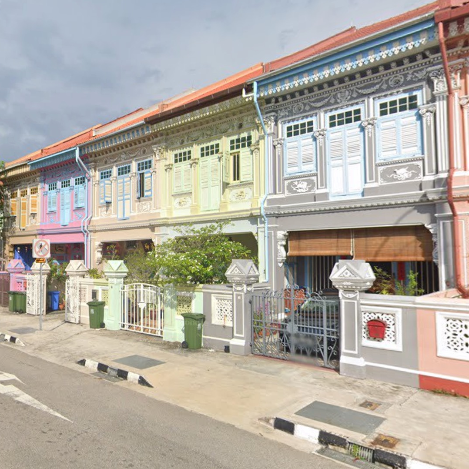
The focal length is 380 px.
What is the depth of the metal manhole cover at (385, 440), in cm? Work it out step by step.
Edges: (373, 438), (397, 444)
Actual size ≈ 30.3 cm
Size in pixels = √((397 - 373)² + (444 - 438)²) = 25 px
Depth = focal length × actual size / size in pixels = 380 × 30.3 / 25 = 460.6 cm
